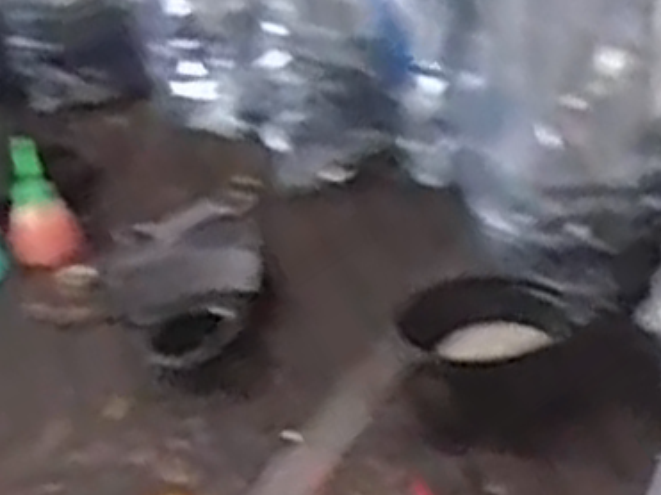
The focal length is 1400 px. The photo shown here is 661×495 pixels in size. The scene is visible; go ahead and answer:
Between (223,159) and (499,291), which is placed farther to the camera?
(223,159)

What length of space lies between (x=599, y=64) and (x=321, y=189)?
0.396 meters

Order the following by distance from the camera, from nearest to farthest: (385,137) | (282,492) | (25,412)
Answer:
(282,492)
(25,412)
(385,137)

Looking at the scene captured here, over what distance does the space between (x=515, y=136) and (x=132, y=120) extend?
23.67 inches

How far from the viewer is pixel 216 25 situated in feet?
4.393

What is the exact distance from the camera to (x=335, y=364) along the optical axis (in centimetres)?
104.6

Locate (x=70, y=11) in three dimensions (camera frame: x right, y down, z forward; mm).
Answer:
(-261, -236, 1443)

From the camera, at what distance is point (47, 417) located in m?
1.064

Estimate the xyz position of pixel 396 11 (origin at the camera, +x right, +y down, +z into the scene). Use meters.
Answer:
(0.058, -0.206, 1.243)

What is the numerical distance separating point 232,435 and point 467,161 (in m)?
0.383

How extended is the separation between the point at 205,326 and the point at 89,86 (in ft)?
1.654

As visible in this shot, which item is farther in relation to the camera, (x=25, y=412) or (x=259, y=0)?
(x=259, y=0)

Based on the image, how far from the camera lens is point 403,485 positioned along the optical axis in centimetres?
95.7

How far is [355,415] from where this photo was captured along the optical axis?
1.002m

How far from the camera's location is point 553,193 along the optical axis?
103.3 cm

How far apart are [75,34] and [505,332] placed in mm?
647

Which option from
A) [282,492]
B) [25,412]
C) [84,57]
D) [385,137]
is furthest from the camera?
[84,57]

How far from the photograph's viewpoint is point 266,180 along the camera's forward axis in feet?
4.197

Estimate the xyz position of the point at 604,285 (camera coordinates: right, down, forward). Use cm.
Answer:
(21.0, 2.9, 106.8)

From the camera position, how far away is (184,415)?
3.409 feet

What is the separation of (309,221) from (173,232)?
13.3cm

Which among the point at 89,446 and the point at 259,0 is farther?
the point at 259,0

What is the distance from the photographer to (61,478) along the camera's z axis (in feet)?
3.269
